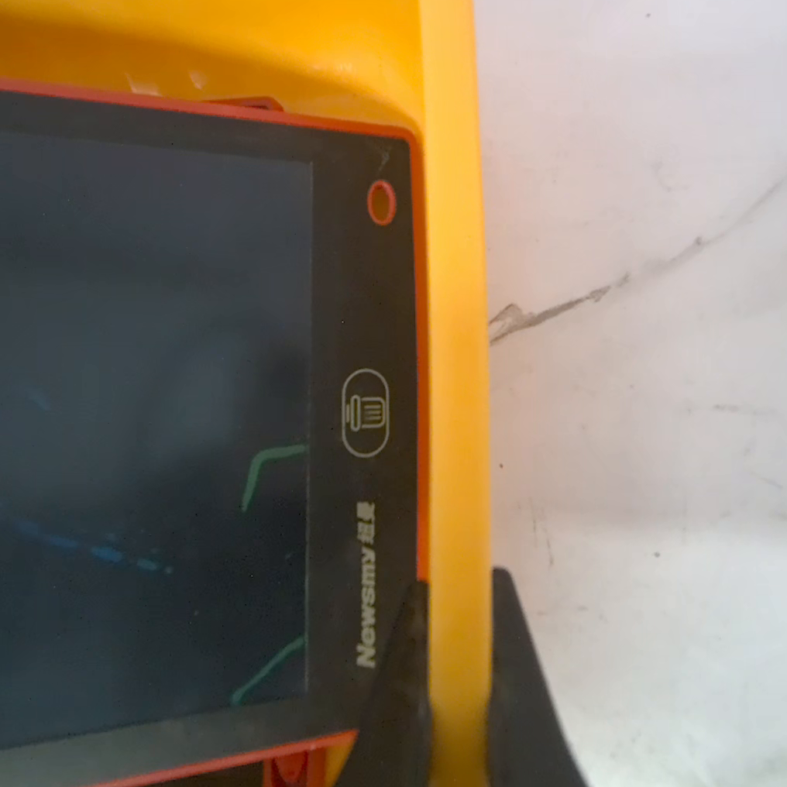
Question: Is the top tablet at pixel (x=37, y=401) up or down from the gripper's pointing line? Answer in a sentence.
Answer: For pointing at the top tablet at pixel (x=37, y=401), the required vertical shift in gripper coordinates is up.

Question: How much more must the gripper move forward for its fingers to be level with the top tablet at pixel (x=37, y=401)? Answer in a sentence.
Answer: The axial distance from the jaws to the top tablet at pixel (x=37, y=401) is 18 mm.

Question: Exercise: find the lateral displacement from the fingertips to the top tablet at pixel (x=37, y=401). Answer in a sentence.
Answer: The horizontal offset in the image from the tool tip to the top tablet at pixel (x=37, y=401) is 77 mm to the left.

